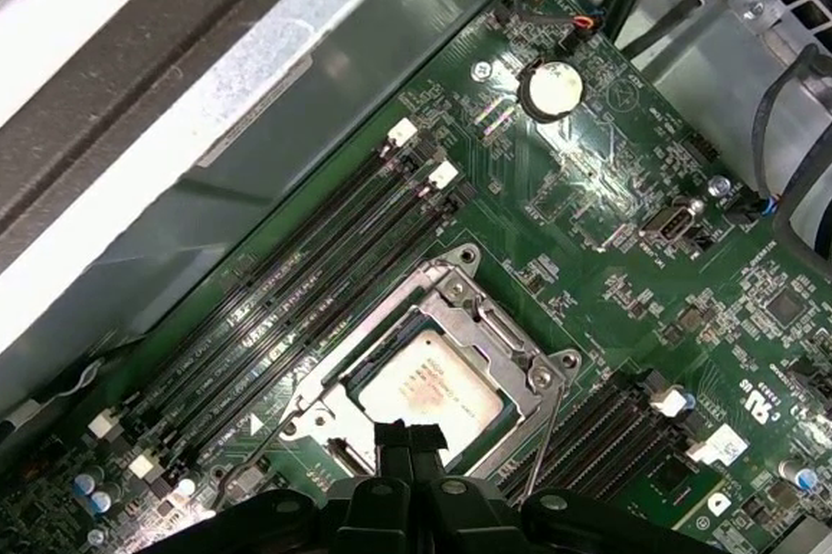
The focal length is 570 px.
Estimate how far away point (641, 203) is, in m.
0.216
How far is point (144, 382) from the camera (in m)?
0.215
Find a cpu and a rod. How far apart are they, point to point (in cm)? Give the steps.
Cpu: pixel (432, 383), depth ≈ 20.8 cm
Rod: pixel (543, 443), depth ≈ 21.5 cm
Offset in the image plane ≈ 5.0 cm
Depth offset = 21.5 - 20.8 = 0.7 cm
Straight-line distance = sqrt(offset in the image plane^2 + depth offset^2) = sqrt(5.0^2 + 0.7^2) = 5.0 cm
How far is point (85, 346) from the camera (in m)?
0.164
